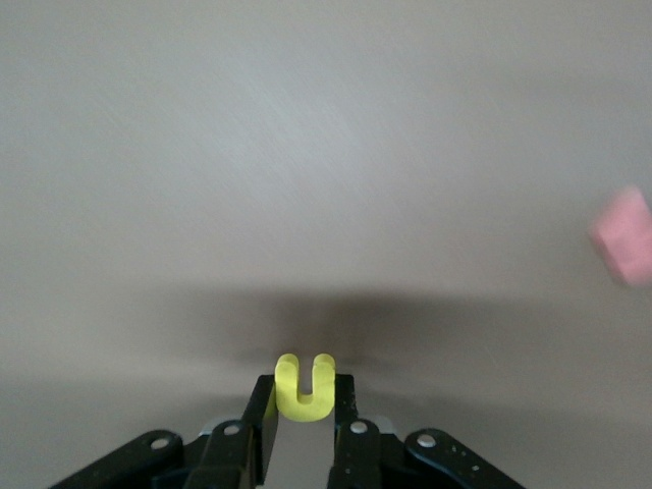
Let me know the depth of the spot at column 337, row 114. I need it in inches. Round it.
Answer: 6in
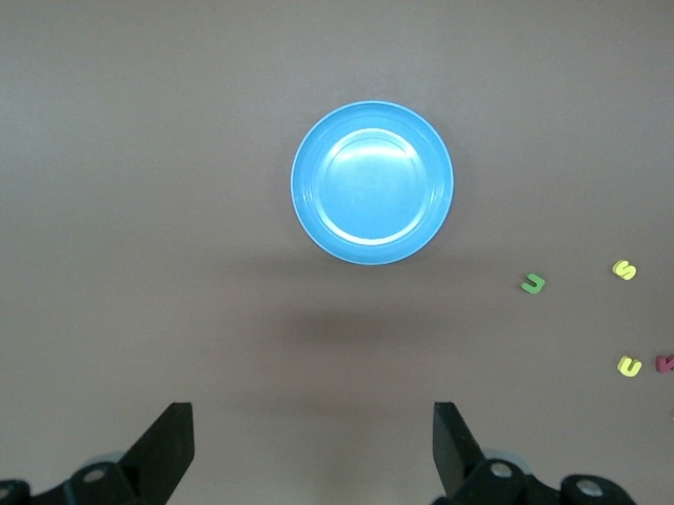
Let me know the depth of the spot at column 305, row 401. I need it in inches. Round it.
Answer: 23in
